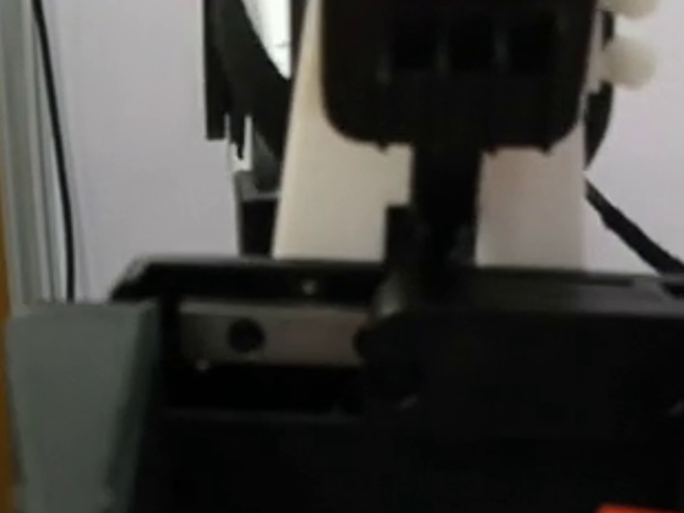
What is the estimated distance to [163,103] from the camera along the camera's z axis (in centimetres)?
77.3

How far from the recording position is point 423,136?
150 millimetres

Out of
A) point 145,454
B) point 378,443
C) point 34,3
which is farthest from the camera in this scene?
point 34,3

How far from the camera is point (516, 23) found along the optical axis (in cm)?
14.1

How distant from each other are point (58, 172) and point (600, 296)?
26.23 inches

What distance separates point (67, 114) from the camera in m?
0.79

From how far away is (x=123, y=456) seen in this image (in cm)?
13.3

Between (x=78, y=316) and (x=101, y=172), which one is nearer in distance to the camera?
(x=78, y=316)

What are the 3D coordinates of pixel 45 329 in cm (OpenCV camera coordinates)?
(-4.0, 0.9, 15.0)

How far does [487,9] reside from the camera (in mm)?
139

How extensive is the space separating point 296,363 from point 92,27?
0.64 metres

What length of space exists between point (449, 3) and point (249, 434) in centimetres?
7.1

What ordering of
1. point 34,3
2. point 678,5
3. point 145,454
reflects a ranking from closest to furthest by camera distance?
point 145,454, point 678,5, point 34,3

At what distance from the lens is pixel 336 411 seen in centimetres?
17.7

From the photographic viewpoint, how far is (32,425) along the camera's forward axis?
0.14 m

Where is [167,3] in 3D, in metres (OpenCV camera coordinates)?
(-0.117, -0.170, 0.757)

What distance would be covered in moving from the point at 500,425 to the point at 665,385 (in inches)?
0.97

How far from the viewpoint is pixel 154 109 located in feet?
2.55

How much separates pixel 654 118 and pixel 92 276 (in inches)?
15.96

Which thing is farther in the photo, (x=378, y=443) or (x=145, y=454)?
(x=378, y=443)

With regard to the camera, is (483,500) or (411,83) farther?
(483,500)

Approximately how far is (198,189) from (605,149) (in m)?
0.28

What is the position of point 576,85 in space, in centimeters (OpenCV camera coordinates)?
(3.0, -2.2, 14.3)
